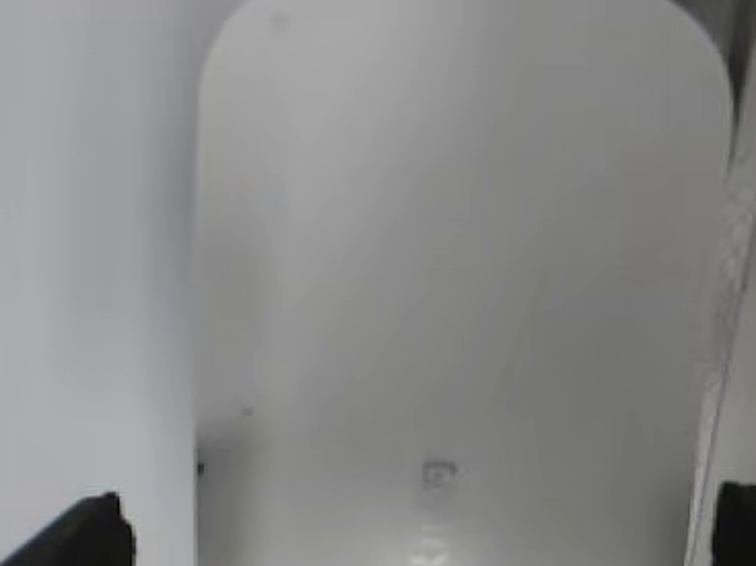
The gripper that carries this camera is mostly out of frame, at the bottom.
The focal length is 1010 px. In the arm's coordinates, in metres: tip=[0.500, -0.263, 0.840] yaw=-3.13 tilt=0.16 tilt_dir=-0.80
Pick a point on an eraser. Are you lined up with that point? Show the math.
Eraser: at (456, 447)
Spot straight below the gripper: (418, 548)
Error right in the image ≈ 0.005 m
Error up in the image ≈ 0.013 m
Image right, in the arm's axes = (cos(yaw), sin(yaw)) = (cos(-3.13), sin(-3.13)) = (-1.000, -0.012)
Image up, in the arm's axes = (-sin(yaw), cos(yaw)) = (0.012, -1.000)
Move = error right × image right + error up × image up = 0.005 × (-1.000, -0.012) + 0.013 × (0.012, -1.000) = (-0.005, -0.013) m
Target = tip + move = (0.500, -0.263) + (-0.005, -0.013) = (0.495, -0.276) m
Length of the move = √((-0.005)² + (-0.013)²) = 0.014 m
Lined up (within 0.02 m)? 0.014 < 0.02, so yes
